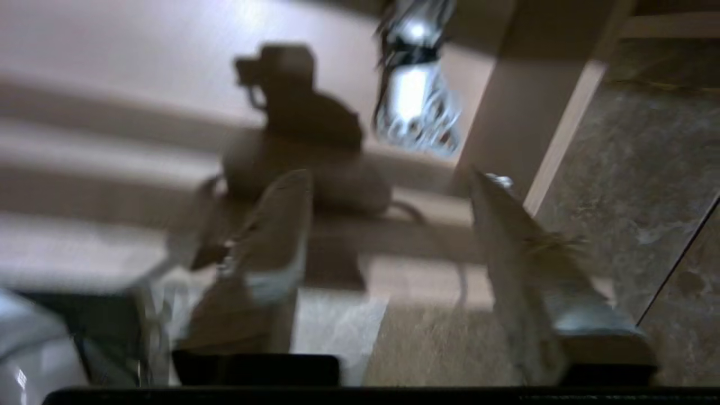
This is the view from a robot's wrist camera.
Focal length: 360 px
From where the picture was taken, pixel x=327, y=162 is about 345 millimetres away.
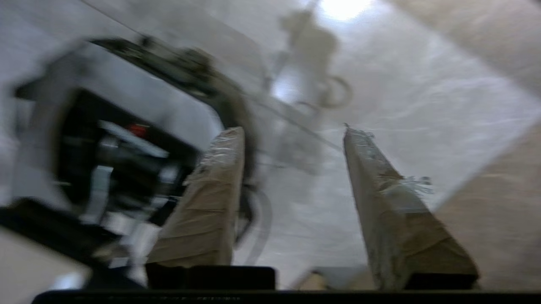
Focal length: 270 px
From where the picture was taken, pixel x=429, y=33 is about 569 millimetres away.
